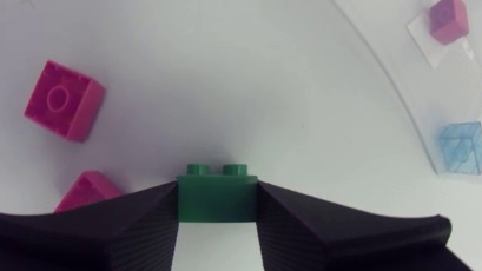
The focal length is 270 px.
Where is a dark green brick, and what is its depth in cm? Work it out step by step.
Pixel: (218, 190)
Opposite edges: (217, 173), (217, 222)
Size in the image = 222 - 173 = 49 px
Actual size: about 1.8 cm
Distance = focal length * actual size / size in the image = 270 * 1.8 / 49 = 9.9 cm
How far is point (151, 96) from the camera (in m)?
0.138
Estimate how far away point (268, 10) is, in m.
0.153
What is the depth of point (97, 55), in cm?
14.0
